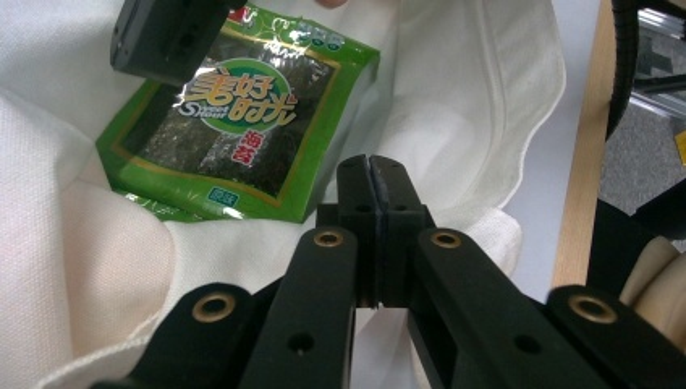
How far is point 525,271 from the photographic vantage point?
19.5 centimetres

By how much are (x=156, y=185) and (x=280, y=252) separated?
0.216ft

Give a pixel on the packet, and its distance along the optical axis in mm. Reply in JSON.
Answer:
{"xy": [243, 128], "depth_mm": 179}

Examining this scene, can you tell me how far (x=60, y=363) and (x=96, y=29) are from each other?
0.118 metres

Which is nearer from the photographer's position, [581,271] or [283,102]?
[283,102]

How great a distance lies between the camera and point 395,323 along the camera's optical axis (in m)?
0.173

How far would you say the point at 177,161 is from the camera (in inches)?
6.51

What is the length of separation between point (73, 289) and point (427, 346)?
105 millimetres

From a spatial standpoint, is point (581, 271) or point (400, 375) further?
point (581, 271)

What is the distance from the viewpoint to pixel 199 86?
0.185 meters

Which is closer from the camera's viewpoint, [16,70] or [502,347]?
[502,347]

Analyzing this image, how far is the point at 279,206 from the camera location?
162 mm

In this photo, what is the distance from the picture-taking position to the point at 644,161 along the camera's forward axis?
1.076m

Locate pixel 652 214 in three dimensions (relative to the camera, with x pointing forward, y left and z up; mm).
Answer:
(401, -357, -23)

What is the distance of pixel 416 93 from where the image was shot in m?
0.195

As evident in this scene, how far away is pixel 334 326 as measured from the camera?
5.4cm

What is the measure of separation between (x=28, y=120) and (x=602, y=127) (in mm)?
325

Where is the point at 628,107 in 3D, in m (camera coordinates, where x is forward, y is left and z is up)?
(1.159, -0.950, 0.290)
